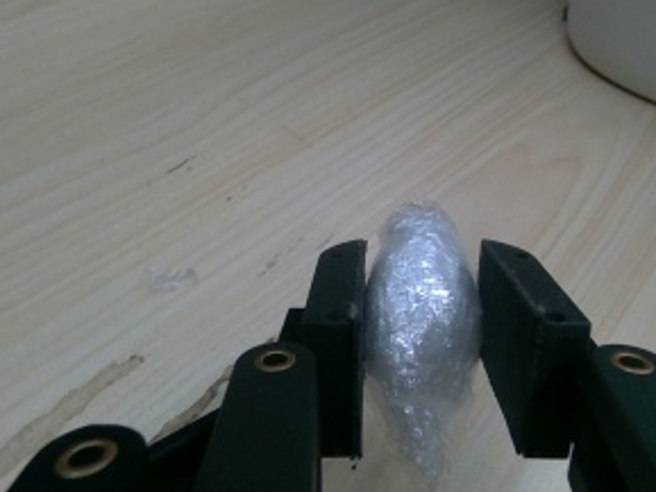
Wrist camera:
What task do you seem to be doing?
I seem to be grasping a crumpled, shiny bundle, perhaps to pick it up or move it.
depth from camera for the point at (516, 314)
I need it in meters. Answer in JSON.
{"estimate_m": 0.077}
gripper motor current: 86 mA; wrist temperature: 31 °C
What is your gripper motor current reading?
My gripper motor current reads 86 mA.
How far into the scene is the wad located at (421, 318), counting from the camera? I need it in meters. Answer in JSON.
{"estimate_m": 0.079}
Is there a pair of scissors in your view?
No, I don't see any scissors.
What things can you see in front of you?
Gripper jaws, a clear plastic-wrapped bundle, a wood-grain surface, part of a pale rounded object
